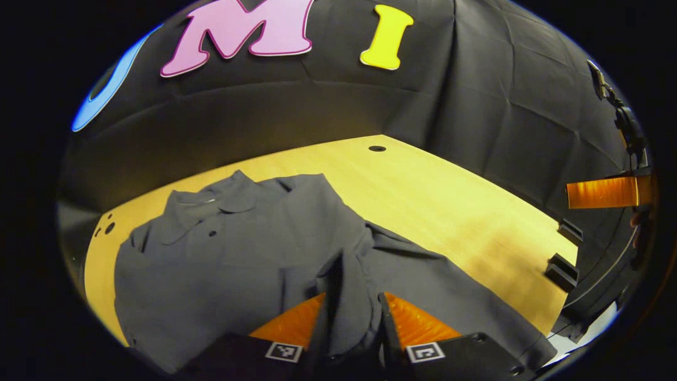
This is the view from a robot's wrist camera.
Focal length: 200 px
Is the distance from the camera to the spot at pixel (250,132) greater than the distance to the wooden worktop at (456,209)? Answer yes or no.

yes

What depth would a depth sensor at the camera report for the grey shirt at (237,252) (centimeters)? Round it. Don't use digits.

twenty-three centimetres

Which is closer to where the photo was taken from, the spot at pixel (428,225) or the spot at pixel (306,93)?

the spot at pixel (428,225)

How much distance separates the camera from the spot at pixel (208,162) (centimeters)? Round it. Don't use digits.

forty-seven centimetres

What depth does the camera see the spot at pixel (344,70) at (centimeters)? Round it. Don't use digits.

forty-eight centimetres

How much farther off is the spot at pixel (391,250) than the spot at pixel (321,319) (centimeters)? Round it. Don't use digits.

thirteen centimetres

